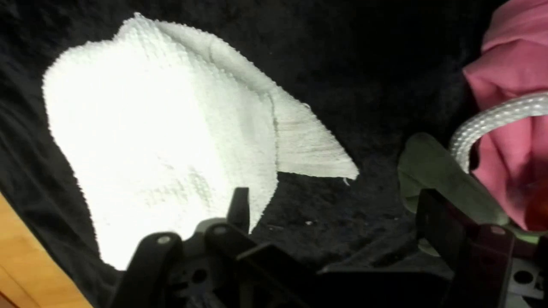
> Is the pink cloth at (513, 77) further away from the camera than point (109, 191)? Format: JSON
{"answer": false}
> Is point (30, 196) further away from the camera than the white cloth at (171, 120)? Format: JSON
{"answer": true}
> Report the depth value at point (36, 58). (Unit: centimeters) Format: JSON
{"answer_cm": 22.4}
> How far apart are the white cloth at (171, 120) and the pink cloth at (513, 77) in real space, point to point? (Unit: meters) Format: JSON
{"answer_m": 0.195}
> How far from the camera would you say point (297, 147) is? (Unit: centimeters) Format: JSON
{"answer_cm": 23.3}
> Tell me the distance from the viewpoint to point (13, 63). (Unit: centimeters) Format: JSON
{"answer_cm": 22.7}
